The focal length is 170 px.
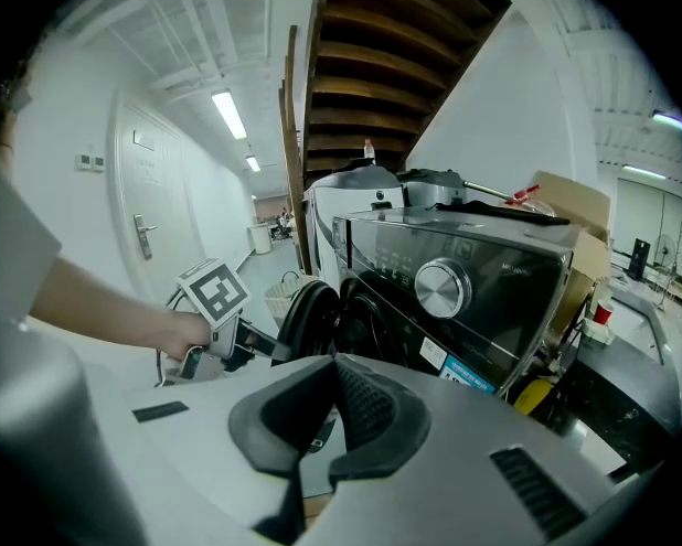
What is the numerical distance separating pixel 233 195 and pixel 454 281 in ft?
13.631

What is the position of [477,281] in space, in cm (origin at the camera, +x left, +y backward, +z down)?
(-13.0, -13.5, 0.9)

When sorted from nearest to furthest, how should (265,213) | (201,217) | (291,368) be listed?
(291,368) < (201,217) < (265,213)

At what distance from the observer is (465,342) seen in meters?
0.153

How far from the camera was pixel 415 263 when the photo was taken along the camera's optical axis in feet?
0.686

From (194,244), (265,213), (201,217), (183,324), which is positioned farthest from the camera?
(265,213)

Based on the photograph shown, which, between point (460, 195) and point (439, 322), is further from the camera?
point (460, 195)

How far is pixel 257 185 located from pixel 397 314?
5104 millimetres

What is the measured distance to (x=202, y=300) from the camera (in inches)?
5.92

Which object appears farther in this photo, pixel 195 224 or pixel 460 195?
pixel 195 224

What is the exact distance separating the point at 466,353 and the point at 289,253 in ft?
11.974

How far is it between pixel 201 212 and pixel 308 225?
1677 mm

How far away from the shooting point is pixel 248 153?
3.075 m

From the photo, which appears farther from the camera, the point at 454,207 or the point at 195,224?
the point at 195,224

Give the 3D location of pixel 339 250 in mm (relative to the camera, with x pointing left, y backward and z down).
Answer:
(5, -539, -72)

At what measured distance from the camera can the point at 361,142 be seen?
1437 millimetres

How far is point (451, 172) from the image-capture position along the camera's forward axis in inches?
40.68

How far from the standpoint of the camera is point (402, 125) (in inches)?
50.52

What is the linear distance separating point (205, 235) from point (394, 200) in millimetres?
2246

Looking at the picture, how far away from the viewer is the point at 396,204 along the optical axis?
36.02 inches

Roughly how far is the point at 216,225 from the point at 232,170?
6.478ft

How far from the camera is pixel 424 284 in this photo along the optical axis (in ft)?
0.588

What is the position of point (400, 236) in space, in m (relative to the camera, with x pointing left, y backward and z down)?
(-0.085, -0.230, -0.052)
